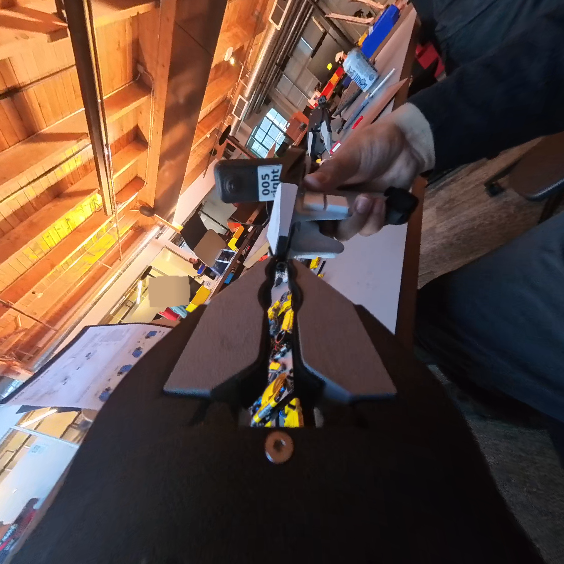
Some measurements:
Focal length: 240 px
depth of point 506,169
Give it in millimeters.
997 millimeters
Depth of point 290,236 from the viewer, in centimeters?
16.0 centimeters
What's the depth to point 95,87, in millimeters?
2787 millimeters
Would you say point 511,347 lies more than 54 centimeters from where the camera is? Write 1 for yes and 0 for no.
0
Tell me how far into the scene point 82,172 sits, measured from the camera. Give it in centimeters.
415.1 centimeters
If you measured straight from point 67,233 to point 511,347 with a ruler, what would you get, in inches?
260.5 inches
